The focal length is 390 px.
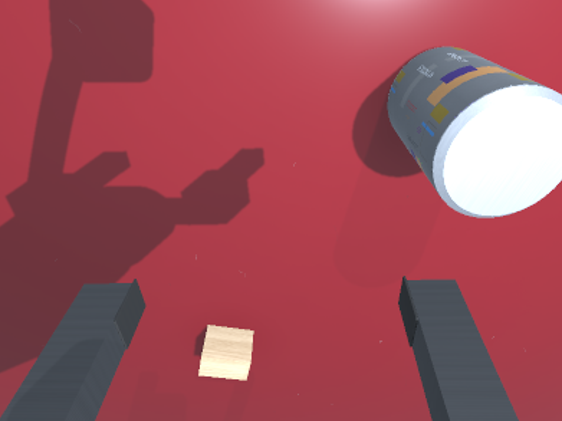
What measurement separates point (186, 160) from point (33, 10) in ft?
0.442

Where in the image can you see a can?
(482, 131)

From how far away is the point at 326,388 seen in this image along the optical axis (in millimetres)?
473

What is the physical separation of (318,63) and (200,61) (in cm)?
8.2

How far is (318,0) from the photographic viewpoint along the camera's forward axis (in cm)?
24.9

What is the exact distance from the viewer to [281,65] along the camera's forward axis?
0.889 ft

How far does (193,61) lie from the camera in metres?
0.270

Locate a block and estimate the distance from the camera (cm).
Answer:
(226,352), 38.9 cm

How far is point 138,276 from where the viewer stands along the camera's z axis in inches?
14.85

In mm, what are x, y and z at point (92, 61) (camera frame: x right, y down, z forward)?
(-129, -103, 271)

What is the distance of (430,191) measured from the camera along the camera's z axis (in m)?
0.325

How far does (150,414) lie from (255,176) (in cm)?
36.4

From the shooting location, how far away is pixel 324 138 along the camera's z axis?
0.300m

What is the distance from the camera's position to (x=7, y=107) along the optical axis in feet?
0.950

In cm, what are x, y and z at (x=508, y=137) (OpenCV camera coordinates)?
(11.0, -3.6, 18.2)
